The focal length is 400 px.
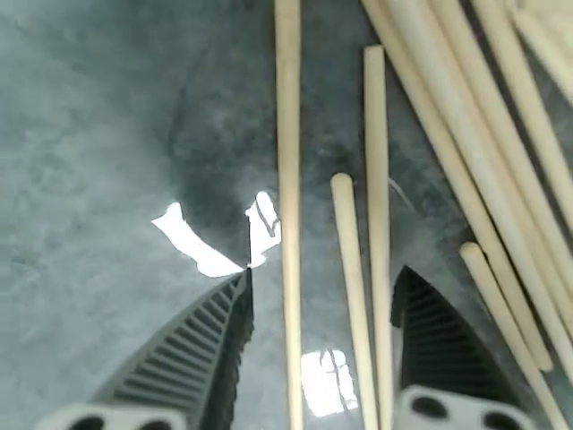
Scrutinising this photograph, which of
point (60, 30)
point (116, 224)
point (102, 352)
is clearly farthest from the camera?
point (102, 352)

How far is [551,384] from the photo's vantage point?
171mm

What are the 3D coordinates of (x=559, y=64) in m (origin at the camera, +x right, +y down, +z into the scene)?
(0.071, -0.039, 0.104)

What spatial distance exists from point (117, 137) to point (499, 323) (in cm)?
13.9

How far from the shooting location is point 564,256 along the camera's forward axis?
132 millimetres

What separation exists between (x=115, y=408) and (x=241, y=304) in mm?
45

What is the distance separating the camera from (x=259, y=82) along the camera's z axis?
103 millimetres

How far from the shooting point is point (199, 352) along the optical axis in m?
0.092

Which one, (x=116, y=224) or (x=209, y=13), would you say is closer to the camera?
(x=209, y=13)

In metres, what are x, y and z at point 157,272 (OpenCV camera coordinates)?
(-0.041, 0.018, 0.129)

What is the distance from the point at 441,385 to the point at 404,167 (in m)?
0.061

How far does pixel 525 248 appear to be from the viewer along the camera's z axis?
0.126 metres

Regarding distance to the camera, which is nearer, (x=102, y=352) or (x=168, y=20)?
(x=168, y=20)

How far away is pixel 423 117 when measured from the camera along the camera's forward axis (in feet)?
0.351

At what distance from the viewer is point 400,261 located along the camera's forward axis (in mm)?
134

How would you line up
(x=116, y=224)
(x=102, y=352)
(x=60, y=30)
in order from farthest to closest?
(x=102, y=352), (x=116, y=224), (x=60, y=30)

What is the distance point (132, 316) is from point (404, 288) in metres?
0.089

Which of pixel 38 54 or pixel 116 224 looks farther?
pixel 116 224

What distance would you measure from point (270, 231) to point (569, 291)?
0.106 metres

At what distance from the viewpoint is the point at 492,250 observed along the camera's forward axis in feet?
0.423

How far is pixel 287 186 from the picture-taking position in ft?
0.381

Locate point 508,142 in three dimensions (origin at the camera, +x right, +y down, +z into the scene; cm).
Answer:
(6.2, -2.0, 11.3)

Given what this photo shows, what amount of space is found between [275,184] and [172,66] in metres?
0.041
